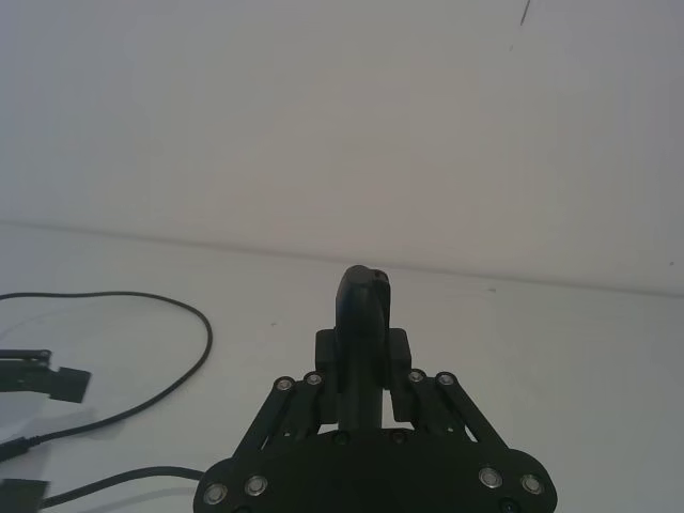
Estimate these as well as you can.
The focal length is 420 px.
camera-to-spot at pixel (123, 290) distance: 50.3 centimetres.
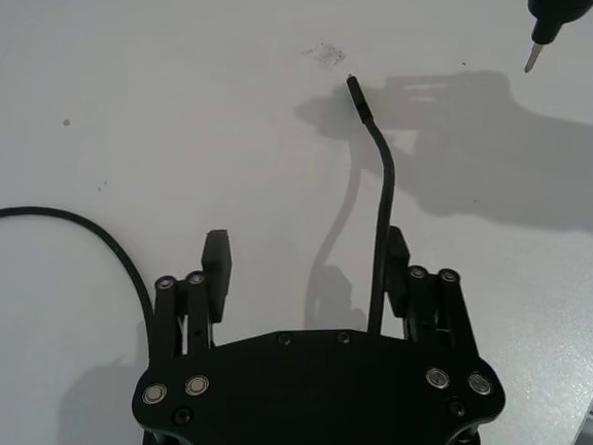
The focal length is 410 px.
camera-to-spot at pixel (236, 423) distance: 9.1 centimetres.
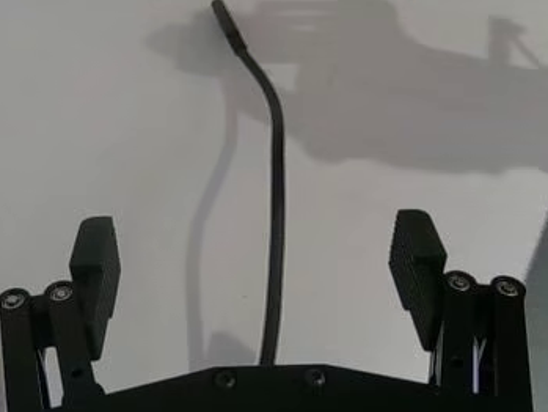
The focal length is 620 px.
camera-to-spot at pixel (379, 33) distance: 33.6 centimetres.
